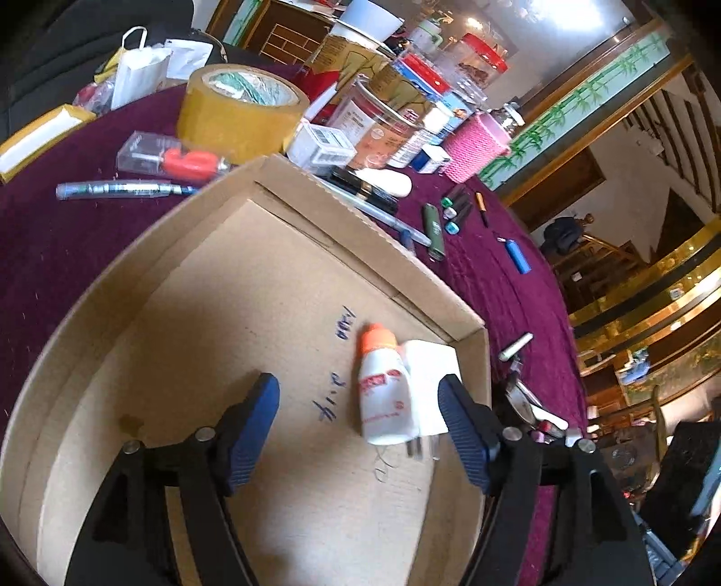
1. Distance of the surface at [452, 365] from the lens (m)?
About 0.17 m.
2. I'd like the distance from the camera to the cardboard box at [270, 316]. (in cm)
About 14 cm.
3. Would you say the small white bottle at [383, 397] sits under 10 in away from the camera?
Yes.
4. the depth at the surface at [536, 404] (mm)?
About 269 mm.
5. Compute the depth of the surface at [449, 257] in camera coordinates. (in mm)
About 298 mm.
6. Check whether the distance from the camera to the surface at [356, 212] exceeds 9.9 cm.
Yes.
